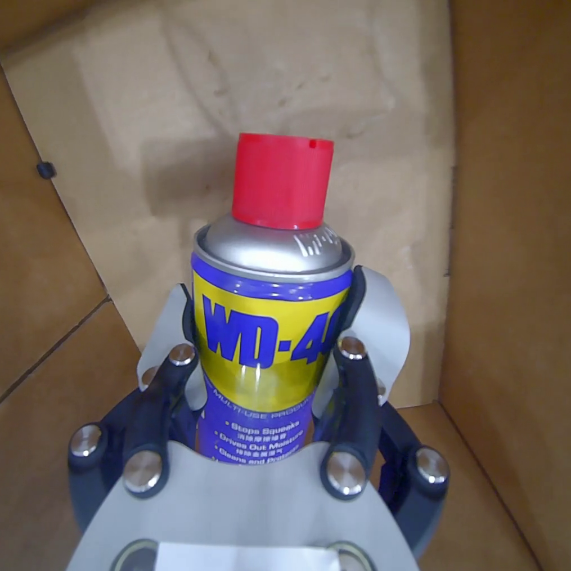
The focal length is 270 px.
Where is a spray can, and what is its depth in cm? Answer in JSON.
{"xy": [271, 271], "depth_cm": 8.3}
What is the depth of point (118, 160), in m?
0.141
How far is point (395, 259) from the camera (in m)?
0.159
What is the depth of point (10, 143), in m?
0.125
